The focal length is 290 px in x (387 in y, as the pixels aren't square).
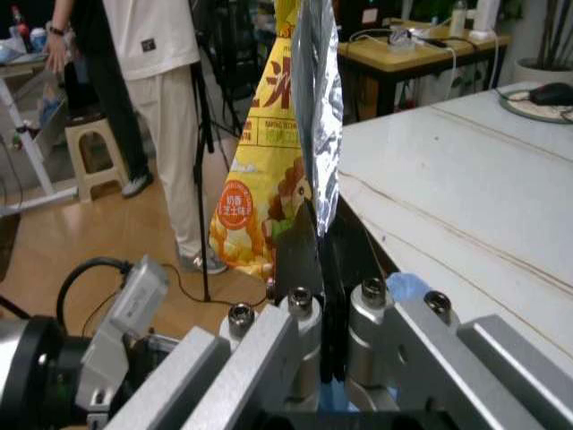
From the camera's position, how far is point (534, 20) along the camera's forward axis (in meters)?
2.28

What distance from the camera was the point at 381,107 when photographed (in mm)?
1377

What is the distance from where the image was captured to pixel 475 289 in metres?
0.38

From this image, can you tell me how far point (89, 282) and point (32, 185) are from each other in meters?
1.35

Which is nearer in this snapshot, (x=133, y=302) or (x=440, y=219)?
(x=133, y=302)

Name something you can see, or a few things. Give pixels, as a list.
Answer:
- yellow foil wrapper (269, 171)

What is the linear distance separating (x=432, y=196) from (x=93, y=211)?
2301 millimetres

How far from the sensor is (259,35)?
132.45 inches

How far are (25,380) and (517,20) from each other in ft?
10.93

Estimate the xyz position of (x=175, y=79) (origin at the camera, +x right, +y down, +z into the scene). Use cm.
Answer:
(-43.3, -41.6, 115.6)

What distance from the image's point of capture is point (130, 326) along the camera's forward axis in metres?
0.20

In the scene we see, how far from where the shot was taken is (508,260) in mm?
404

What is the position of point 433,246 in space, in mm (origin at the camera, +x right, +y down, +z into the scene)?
(227, 33, 436)

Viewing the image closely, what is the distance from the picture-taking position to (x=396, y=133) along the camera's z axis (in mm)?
714

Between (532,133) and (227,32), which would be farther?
(227,32)

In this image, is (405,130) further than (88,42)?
No

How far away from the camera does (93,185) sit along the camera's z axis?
2196mm

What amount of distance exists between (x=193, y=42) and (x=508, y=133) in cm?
106.6
